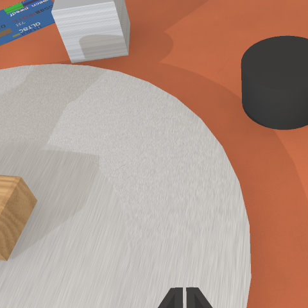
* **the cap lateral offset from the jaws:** right 5 centimeters
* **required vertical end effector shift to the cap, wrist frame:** up 6 centimeters
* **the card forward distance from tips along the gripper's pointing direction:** 24 centimeters
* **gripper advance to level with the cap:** 10 centimeters
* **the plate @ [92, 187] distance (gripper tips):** 10 centimeters
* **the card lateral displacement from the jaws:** left 14 centimeters
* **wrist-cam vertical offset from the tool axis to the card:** up 9 centimeters
